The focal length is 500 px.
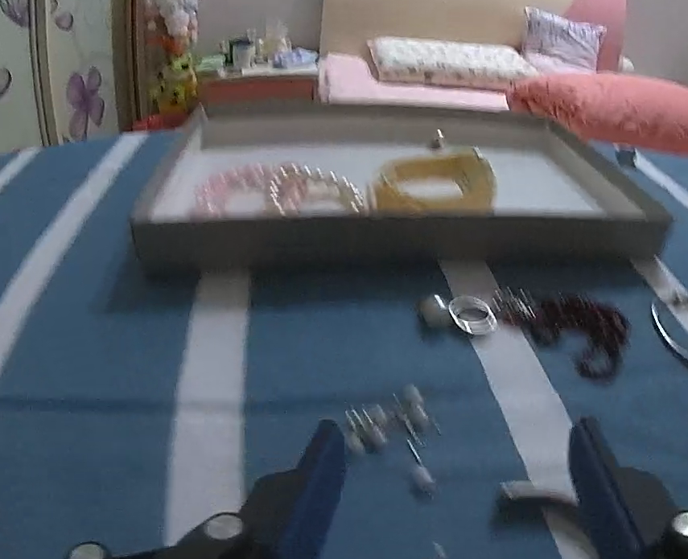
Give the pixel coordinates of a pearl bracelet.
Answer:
[298, 190]

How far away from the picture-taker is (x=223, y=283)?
25.5 centimetres

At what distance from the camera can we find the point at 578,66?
195.3 centimetres

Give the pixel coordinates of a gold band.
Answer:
(433, 180)

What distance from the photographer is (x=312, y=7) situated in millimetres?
1995

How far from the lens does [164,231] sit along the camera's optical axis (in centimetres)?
24.3

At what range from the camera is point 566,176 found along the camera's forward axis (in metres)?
0.391

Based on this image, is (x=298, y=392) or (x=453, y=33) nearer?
(x=298, y=392)

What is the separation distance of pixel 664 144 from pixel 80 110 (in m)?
1.906

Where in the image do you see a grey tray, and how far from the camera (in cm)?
(397, 248), 26.2 cm

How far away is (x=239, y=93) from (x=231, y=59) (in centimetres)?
19.9

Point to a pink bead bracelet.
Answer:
(228,188)

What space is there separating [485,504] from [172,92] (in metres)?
2.144

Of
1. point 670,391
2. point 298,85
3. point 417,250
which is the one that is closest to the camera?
point 670,391

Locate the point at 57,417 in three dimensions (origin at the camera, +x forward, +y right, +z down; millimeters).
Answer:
(181, -126, 54)

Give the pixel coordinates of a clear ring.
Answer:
(473, 317)

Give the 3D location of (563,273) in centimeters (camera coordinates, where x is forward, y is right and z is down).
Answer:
(26.8, 12.7, -0.4)

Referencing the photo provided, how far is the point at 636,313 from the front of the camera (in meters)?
0.239

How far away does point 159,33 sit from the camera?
182.0 centimetres

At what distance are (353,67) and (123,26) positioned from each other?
3.534 feet

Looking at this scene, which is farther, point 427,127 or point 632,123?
point 632,123

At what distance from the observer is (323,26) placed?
199.0 cm

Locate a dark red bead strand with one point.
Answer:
(574, 325)
